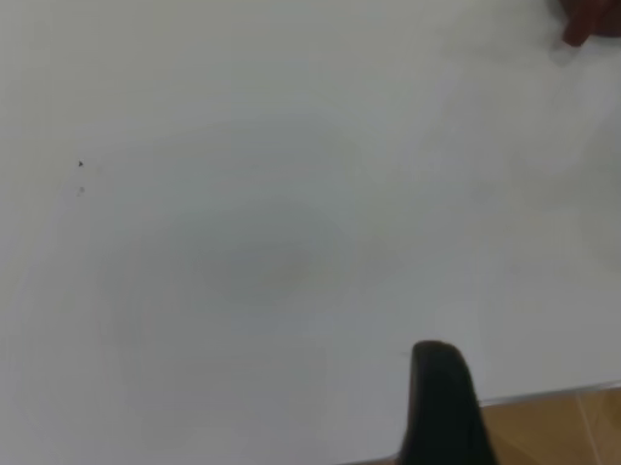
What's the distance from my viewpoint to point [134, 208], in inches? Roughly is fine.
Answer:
21 in
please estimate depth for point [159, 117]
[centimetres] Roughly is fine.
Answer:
56 cm
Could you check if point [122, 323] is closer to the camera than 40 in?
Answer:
yes
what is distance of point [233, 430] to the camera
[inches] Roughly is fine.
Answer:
18 in
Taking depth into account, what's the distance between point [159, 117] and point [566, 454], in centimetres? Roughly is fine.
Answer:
120 cm
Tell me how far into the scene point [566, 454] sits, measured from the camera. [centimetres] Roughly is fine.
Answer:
145 cm
